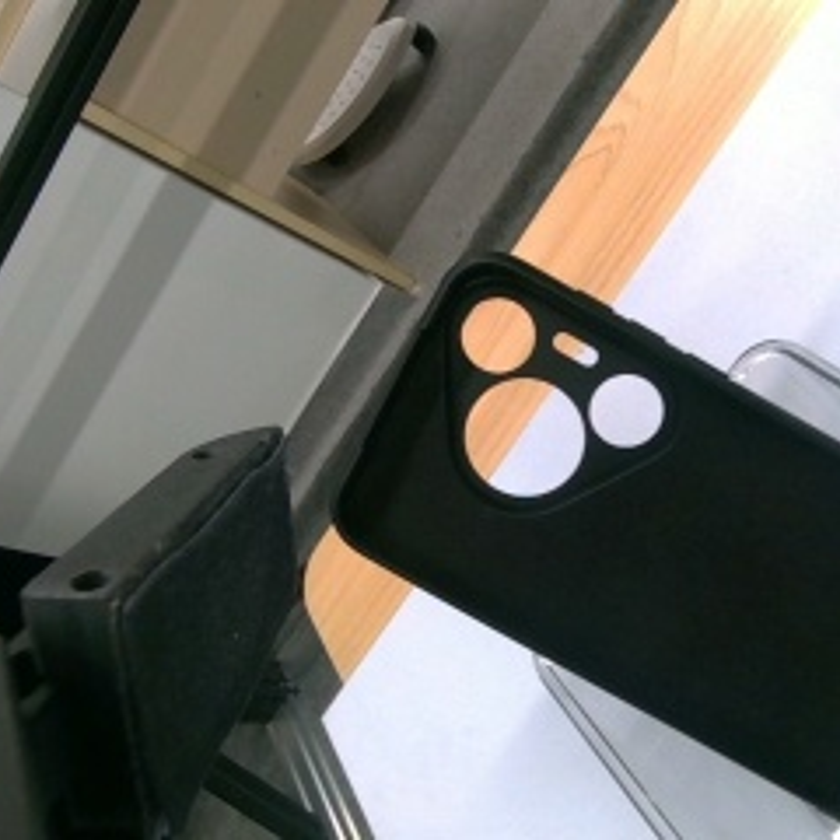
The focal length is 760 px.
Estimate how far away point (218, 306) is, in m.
1.258
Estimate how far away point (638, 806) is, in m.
0.238
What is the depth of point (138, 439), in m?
1.304
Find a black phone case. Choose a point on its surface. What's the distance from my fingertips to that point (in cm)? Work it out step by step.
Where the fingertips would meet: pixel (592, 463), depth ≈ 11.2 cm
Black phone case: pixel (694, 575), depth ≈ 18.0 cm
Forward = object depth − fingertip depth = 18.0 − 11.2 = 6.8 cm
Right of the fingertips ≈ 3.1 cm
Down from the fingertips ≈ 3.1 cm
Total distance = √(forward² + right² + down²) = √(6.8² + 3.1² + 3.1²) = 8.1 cm
